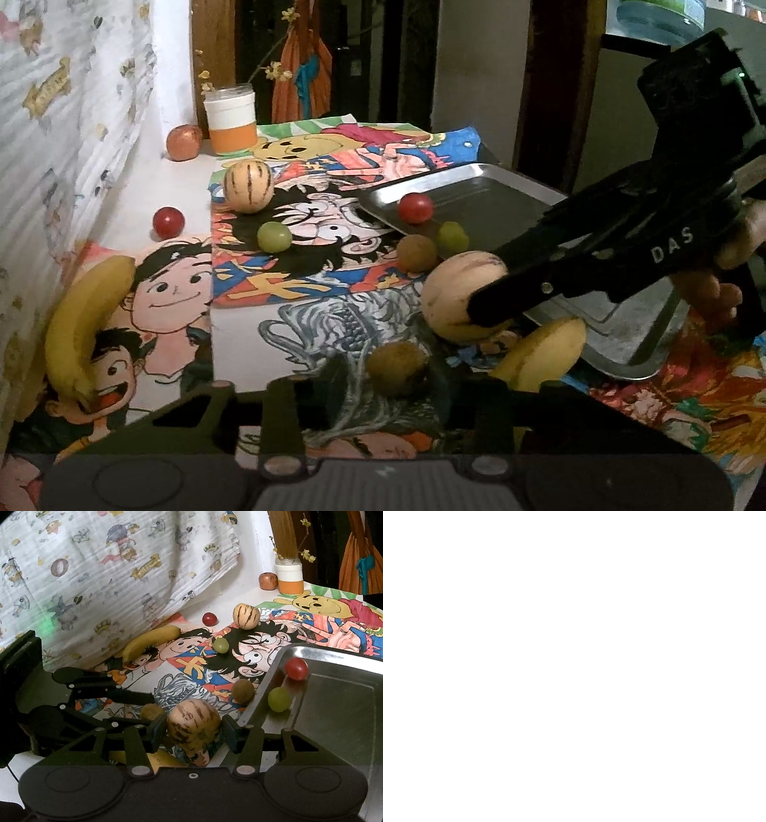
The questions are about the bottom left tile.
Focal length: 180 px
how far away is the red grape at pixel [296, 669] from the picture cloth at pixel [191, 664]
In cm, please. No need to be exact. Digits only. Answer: 15
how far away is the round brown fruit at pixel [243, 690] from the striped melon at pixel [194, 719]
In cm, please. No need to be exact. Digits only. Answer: 7
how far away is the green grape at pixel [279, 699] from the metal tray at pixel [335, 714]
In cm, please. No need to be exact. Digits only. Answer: 7
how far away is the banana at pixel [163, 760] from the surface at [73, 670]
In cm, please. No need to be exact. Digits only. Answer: 17
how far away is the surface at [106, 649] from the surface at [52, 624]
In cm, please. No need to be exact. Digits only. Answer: 12
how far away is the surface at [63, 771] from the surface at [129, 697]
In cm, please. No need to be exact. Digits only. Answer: 17
